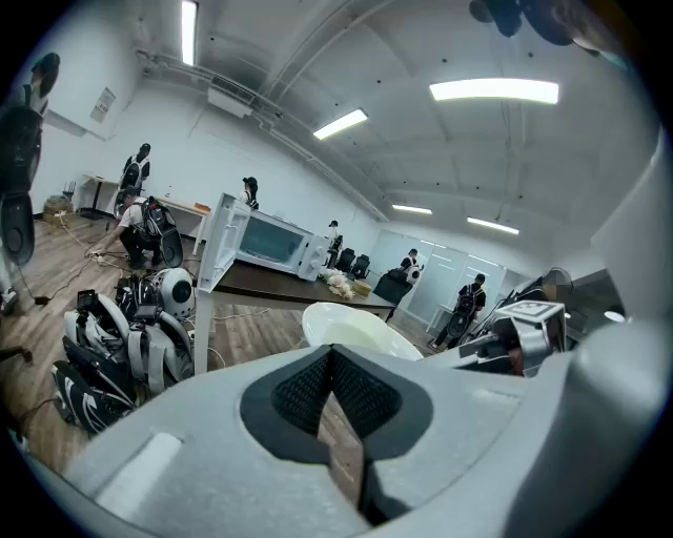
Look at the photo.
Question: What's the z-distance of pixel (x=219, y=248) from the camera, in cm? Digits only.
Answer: 33

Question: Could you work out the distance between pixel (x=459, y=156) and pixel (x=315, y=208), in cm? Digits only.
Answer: 375

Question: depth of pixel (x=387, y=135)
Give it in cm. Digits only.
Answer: 286

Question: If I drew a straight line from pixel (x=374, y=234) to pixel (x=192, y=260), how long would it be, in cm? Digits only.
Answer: 555

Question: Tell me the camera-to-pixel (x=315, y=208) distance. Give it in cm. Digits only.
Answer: 432

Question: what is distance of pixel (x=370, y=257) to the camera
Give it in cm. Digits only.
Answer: 591

